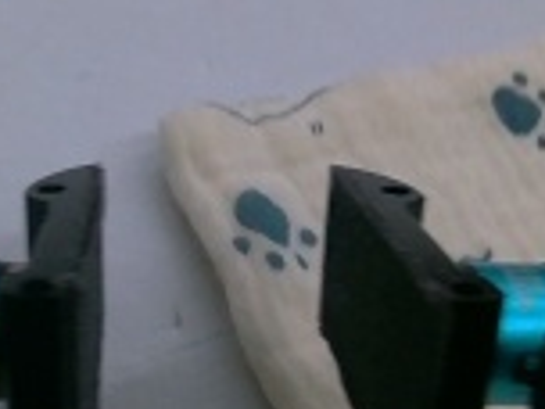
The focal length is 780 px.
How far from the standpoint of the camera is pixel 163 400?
0.112 metres

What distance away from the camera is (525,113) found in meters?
0.168

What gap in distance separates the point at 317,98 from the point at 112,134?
0.042m

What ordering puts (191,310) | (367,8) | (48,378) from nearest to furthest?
(48,378)
(191,310)
(367,8)

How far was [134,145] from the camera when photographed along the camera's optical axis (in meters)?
0.136

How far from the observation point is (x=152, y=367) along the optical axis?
114 millimetres

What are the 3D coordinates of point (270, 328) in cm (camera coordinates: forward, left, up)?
(12.3, 0.1, -1.9)

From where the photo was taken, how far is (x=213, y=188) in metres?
0.135

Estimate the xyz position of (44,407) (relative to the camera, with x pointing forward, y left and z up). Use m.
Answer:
(0.070, 0.021, -0.019)

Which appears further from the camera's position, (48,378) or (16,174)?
(16,174)

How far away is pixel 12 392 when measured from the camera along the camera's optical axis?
0.070m

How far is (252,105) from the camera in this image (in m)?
0.149

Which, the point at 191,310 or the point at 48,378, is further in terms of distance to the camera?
the point at 191,310

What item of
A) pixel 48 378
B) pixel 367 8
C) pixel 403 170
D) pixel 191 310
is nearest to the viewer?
pixel 48 378

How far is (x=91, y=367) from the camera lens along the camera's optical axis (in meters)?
0.080

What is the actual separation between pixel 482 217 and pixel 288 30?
54mm

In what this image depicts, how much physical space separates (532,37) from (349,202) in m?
0.108

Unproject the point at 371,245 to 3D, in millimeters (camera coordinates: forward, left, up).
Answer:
(88, -10, -4)

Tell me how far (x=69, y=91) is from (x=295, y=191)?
0.148 ft

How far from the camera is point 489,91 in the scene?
0.556 ft

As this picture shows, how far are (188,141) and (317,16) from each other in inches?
1.88

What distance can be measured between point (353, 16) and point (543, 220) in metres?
0.057

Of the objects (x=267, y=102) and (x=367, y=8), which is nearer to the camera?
(x=267, y=102)
